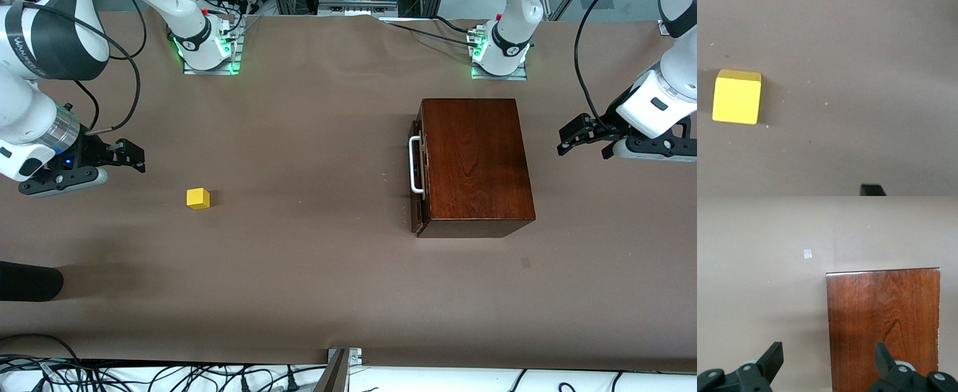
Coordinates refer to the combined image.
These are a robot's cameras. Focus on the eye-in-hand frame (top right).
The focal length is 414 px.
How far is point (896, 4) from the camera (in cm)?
48.6
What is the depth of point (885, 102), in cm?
50.2
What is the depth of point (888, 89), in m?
0.50
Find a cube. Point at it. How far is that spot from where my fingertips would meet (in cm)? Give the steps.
Where the fingertips would meet: at (742, 194), depth ≈ 16.4 cm
Cube: at (737, 96), depth ≈ 45.6 cm
Forward = object depth − fingertip depth = 45.6 − 16.4 = 29.2 cm
Right of the fingertips ≈ -2.4 cm
Down from the fingertips ≈ -0.2 cm
Distance = √(forward² + right² + down²) = √(29.2² + (-2.4)² + (-0.2)²) = 29.3 cm
